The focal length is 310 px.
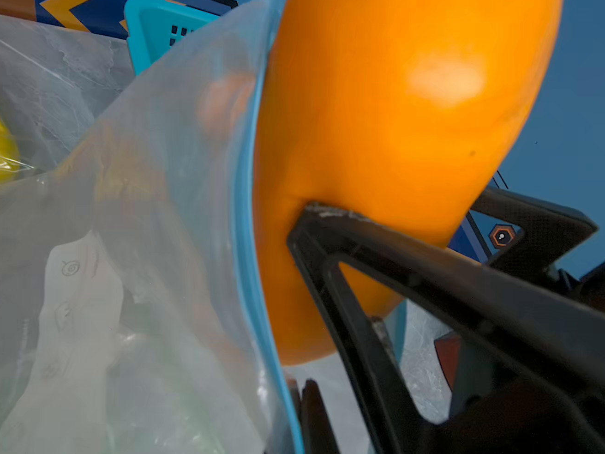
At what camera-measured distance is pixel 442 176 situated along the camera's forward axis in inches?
3.10

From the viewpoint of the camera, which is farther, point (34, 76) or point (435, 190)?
point (34, 76)

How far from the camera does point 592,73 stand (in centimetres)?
44.4

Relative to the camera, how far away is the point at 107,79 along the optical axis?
374mm

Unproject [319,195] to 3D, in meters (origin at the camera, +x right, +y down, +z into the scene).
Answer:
(0.005, -0.008, 0.086)

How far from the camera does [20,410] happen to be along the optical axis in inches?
9.05

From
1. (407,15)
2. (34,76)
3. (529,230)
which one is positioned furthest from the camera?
(34,76)

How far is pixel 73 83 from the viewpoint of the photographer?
13.73 inches

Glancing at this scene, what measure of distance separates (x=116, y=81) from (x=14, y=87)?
0.10 meters

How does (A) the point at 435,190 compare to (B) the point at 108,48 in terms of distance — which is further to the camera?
(B) the point at 108,48

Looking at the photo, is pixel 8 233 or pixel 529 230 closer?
pixel 529 230

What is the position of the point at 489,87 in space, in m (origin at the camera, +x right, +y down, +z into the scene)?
(0.042, -0.029, 0.068)

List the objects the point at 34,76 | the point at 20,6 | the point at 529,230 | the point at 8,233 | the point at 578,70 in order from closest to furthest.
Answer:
the point at 529,230
the point at 8,233
the point at 34,76
the point at 20,6
the point at 578,70

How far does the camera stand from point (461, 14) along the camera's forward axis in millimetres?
62

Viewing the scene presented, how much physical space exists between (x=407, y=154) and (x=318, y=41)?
0.03 m

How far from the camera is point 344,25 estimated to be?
2.64 inches

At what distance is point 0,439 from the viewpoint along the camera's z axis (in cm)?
21.9

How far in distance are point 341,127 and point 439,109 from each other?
2.2 centimetres

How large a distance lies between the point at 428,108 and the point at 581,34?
58.4cm

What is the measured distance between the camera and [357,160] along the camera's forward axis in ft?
0.25

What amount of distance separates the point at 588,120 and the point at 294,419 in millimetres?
600

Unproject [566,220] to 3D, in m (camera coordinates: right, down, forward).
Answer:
(0.098, -0.002, 0.115)
